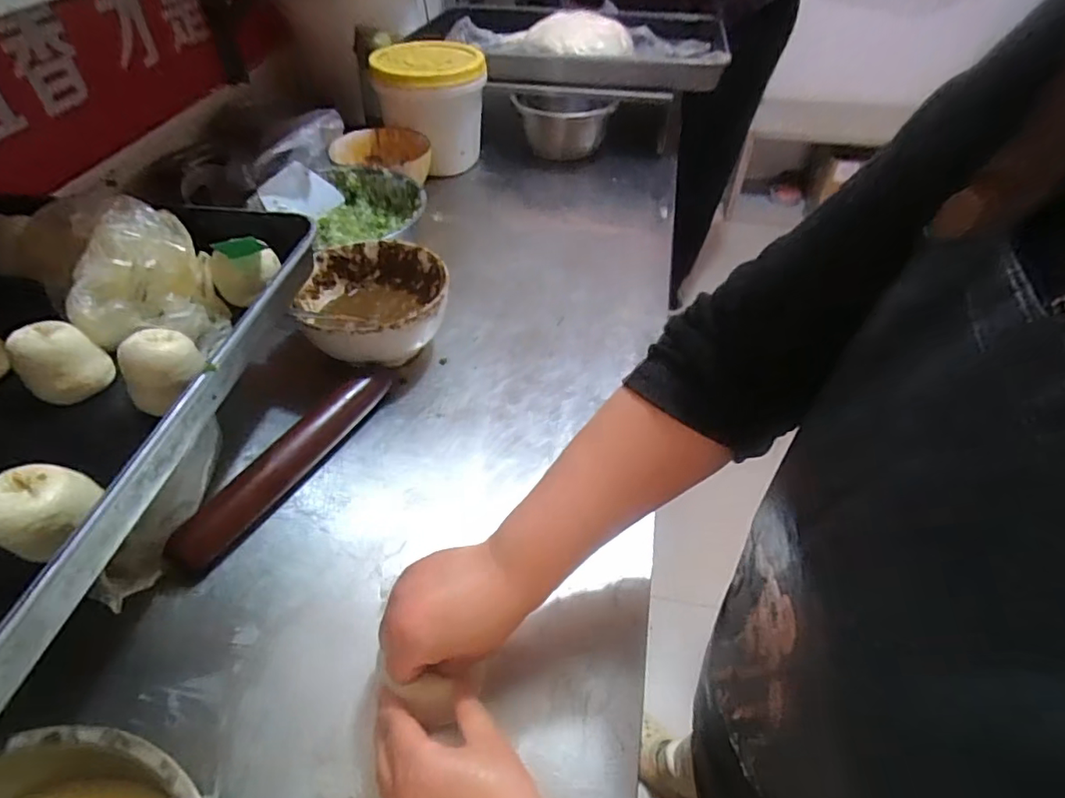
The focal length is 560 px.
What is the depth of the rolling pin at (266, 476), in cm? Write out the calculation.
Endpoints: (173, 569), (383, 371)
Physical span ~ 27.3 cm
Span in the image = sqrt((383 - 173)**2 + (569 - 371)**2) = 289 px
Distance from the camera = focal length * physical span / span in the image = 560 * 27.3 / 289 = 52.9 cm
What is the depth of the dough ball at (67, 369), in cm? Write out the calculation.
Endpoints: (9, 363), (114, 363)
Physical span ~ 8.4 cm
Span in the image = 114 - 9 = 105 px
Distance from the camera = focal length * physical span / span in the image = 560 * 8.4 / 105 = 44.8 cm
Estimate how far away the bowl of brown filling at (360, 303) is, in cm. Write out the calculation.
Endpoints: (292, 303), (446, 303)
Physical span ~ 17.6 cm
Span in the image = 446 - 292 = 154 px
Distance from the camera = focal length * physical span / span in the image = 560 * 17.6 / 154 = 64.0 cm
